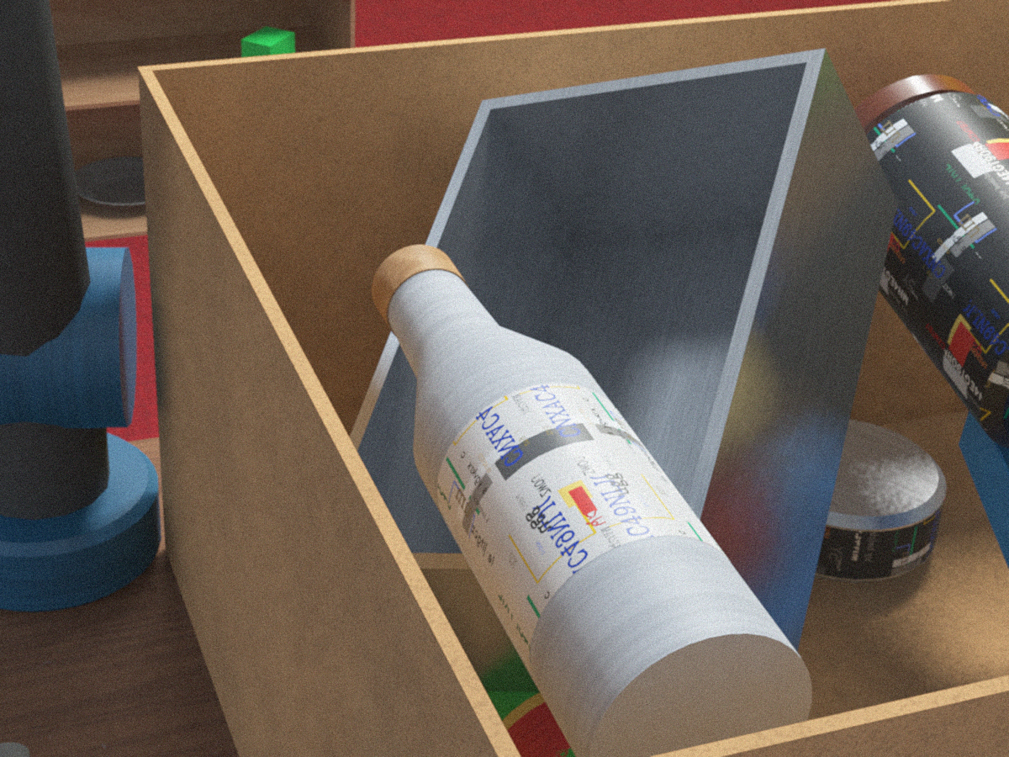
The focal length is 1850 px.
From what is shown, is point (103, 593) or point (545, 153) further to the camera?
point (103, 593)

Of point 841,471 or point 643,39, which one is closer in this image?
point 643,39

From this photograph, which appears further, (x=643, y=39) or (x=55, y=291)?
(x=643, y=39)

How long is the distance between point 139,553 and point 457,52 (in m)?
0.245

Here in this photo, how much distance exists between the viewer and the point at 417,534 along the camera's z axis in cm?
64.4

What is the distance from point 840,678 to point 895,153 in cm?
20.9

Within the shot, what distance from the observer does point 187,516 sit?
728 millimetres

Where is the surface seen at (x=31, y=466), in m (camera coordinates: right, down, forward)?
(-0.189, 0.035, 0.740)

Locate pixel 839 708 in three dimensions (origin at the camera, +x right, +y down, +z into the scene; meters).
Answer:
(0.131, 0.129, 0.726)

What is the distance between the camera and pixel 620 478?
491mm

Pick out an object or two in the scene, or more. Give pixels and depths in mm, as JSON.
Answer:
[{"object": "bottle", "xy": [580, 535], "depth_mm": 474}]

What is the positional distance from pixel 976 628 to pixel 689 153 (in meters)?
0.244

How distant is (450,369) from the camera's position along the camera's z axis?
0.546 m

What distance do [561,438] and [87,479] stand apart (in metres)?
0.314

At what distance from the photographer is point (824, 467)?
2.008 ft

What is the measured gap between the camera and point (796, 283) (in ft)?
1.968

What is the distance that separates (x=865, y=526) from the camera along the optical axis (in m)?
0.778

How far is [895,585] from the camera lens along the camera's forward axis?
79.6 cm
